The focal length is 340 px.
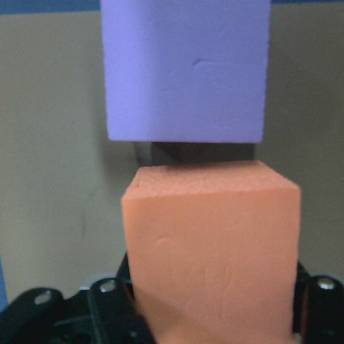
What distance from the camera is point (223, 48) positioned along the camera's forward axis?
0.120 m

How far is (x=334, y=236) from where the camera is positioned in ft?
0.665

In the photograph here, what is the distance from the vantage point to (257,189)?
10.8 cm

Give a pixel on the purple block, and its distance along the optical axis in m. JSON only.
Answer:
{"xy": [184, 72], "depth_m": 0.122}

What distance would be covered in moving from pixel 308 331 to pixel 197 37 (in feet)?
0.322

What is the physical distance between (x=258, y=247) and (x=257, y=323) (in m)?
0.029

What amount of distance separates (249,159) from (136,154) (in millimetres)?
65

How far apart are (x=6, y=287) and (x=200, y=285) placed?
0.510 ft

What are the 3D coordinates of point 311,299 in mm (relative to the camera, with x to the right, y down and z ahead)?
(41, 38, 97)

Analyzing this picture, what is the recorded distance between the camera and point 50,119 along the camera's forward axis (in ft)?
0.625

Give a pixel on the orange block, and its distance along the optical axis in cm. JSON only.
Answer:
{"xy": [212, 244], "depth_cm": 11.3}

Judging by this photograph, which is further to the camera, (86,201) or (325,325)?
(86,201)

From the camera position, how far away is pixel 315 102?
0.185 m

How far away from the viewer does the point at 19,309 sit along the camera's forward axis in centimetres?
10.1

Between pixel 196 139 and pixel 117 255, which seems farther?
pixel 117 255

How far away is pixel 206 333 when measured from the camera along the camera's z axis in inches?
4.75

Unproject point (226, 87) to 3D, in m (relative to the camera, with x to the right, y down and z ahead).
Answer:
(0.020, -0.031, 0.123)

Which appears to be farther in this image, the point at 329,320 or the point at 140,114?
the point at 140,114

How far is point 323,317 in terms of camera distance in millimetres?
87
